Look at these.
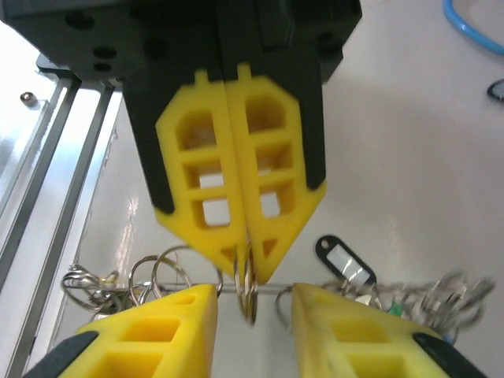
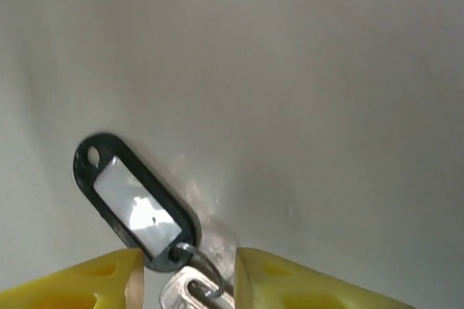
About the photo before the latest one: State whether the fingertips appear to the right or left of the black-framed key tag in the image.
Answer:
Left.
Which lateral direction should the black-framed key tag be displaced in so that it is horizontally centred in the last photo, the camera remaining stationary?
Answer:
Right.
